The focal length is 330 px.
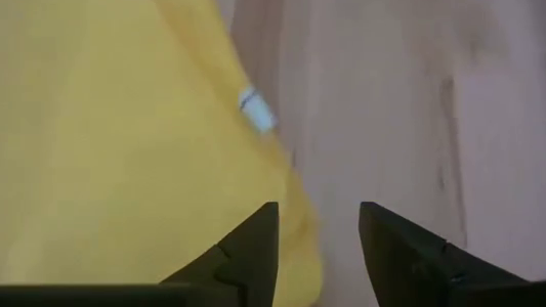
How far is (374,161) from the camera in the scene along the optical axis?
17.0 cm

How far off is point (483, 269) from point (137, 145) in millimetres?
141

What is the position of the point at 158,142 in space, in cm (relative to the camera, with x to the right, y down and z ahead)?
(-5.3, -0.5, 15.7)

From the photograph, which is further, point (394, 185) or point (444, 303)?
point (394, 185)

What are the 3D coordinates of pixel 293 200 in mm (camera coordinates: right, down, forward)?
(10, 22, 158)

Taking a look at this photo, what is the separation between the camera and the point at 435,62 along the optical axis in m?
0.194

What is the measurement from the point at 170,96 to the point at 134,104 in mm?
17

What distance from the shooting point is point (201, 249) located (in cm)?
14.6

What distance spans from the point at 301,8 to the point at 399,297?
0.539 ft

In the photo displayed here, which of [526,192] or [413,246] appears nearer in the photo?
[413,246]

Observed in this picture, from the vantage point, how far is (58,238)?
0.139m

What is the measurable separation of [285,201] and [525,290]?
119 millimetres

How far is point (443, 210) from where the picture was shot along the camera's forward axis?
0.167 meters

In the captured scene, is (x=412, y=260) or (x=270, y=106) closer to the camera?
(x=412, y=260)

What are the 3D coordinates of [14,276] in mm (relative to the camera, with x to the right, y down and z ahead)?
(-101, 48, 133)

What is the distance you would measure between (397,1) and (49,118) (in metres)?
0.201

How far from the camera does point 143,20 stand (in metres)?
0.174

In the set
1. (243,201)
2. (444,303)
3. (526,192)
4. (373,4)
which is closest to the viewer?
(444,303)

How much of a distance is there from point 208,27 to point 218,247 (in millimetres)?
139

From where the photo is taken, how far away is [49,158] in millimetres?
148

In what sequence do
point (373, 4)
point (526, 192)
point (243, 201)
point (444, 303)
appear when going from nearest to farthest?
point (444, 303) → point (243, 201) → point (526, 192) → point (373, 4)

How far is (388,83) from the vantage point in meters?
0.185

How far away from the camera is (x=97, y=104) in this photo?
15.8 cm
